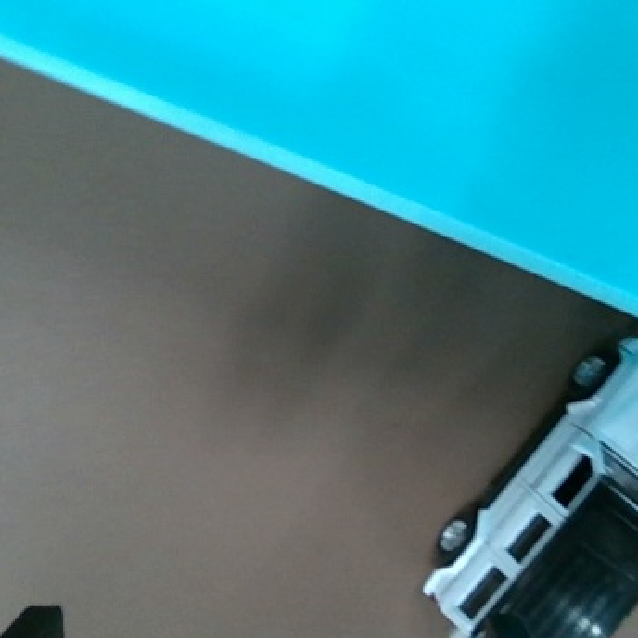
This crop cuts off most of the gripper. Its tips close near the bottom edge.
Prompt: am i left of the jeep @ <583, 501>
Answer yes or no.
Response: Yes

